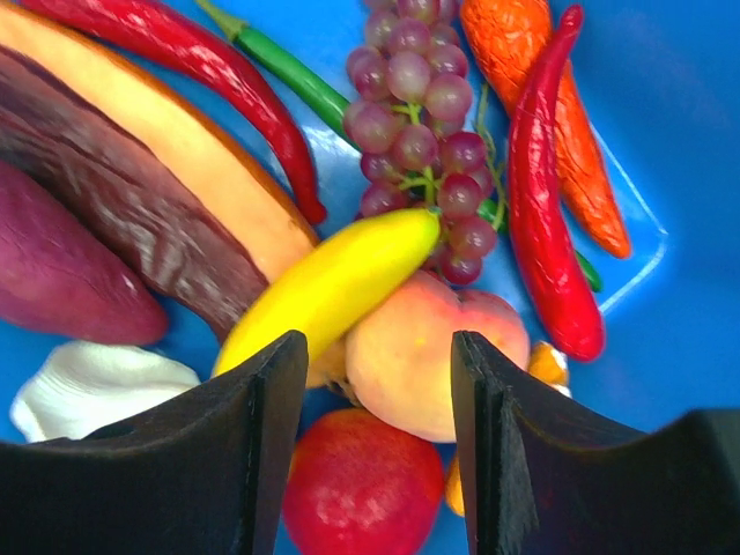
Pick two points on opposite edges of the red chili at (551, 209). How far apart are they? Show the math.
Physical size: about 13.2 cm
Edge pixels: (541, 55), (561, 349)
Size in pixels = sqrt((561 - 541)^2 + (349 - 55)^2) = 295 px
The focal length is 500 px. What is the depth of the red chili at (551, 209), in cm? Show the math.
Distance = focal length * physical size / size in pixels = 500 * 13.2 / 295 = 22.4 cm
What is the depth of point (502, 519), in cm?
8.3
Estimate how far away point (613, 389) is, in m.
0.229
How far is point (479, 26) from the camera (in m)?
0.206
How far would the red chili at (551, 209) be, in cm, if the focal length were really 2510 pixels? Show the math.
Distance = focal length * physical size / size in pixels = 2510 * 13.2 / 295 = 112.3 cm
